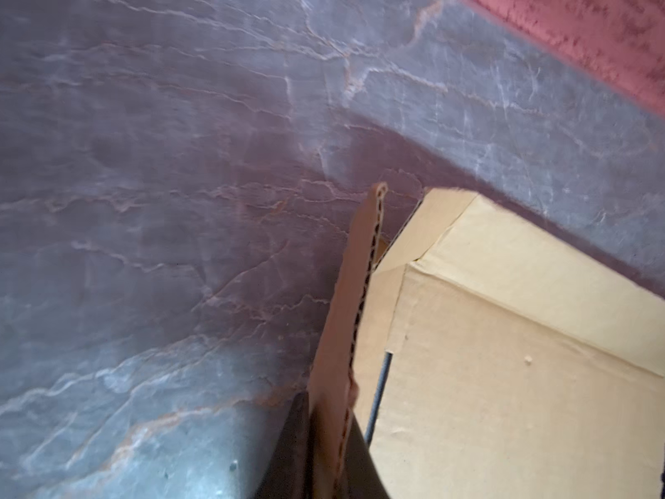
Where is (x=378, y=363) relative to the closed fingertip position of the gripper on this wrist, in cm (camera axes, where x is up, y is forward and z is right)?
(-0.9, 6.3, 3.0)

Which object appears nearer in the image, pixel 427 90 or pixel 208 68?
pixel 208 68

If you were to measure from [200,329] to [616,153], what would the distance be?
34.7 cm

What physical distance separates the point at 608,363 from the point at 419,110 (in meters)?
0.229

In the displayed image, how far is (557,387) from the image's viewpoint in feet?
0.663

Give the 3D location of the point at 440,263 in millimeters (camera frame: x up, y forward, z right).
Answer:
(-8, 174, 65)

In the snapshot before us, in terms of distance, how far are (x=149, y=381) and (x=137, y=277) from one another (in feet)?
0.141

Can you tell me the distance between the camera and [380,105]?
171mm

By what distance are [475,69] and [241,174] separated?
0.586 feet

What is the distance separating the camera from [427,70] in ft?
0.608

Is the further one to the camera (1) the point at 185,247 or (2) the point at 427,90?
(2) the point at 427,90

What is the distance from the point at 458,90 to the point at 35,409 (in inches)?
10.71

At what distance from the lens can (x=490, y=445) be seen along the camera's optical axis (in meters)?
0.177

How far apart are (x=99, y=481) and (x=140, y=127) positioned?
142 mm

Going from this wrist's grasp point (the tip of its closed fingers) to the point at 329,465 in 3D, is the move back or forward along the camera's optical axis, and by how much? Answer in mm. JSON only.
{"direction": "back", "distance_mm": 26}

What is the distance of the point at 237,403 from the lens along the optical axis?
13.1 centimetres

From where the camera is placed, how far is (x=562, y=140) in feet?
0.746

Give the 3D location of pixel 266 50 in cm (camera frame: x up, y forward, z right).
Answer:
(9.9, 14.8, -3.5)

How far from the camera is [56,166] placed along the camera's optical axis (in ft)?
0.369

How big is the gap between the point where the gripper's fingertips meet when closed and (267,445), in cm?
6.2

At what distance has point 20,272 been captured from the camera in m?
0.106

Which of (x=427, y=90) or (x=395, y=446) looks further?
(x=427, y=90)

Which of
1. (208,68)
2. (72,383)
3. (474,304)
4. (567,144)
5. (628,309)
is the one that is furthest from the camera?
(567,144)

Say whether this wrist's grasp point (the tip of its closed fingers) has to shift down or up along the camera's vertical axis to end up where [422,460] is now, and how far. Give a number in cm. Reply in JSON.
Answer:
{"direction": "down", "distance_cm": 6.1}

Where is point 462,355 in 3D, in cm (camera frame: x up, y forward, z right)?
(-6.1, 17.6, 7.9)

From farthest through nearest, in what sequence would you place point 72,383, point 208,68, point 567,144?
point 567,144, point 208,68, point 72,383

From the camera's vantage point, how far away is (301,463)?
66 millimetres
